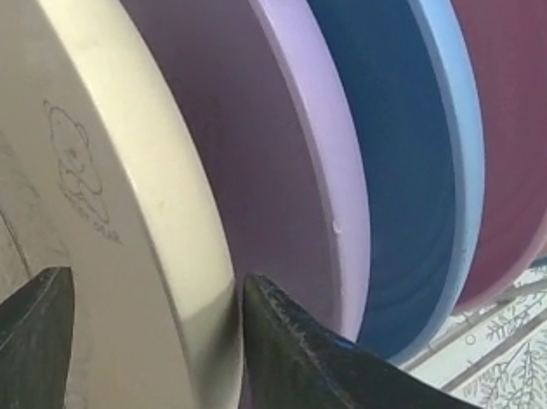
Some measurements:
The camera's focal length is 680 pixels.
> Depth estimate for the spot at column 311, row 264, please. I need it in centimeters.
About 15.1 cm.
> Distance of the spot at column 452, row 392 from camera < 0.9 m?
Yes.
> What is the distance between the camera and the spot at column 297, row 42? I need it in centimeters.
About 13.5 cm.
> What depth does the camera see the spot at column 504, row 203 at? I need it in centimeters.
About 20.0 cm.
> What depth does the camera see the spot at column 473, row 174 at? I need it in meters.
About 0.159 m.
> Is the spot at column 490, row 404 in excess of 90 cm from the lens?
No.
